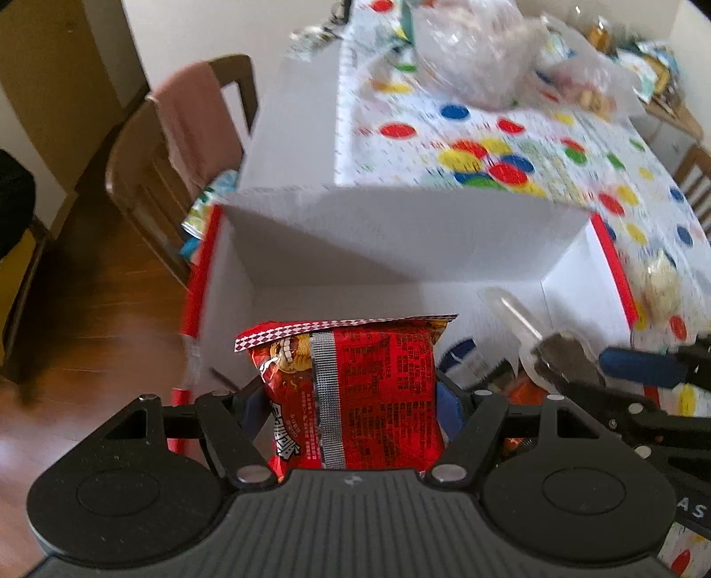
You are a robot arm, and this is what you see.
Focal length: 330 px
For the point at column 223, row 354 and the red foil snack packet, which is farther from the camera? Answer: The point at column 223, row 354, it's more distant.
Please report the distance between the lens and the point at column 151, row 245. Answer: It's roughly 45.3 cm from the lens.
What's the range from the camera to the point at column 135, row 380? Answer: The depth is 92.0 cm.
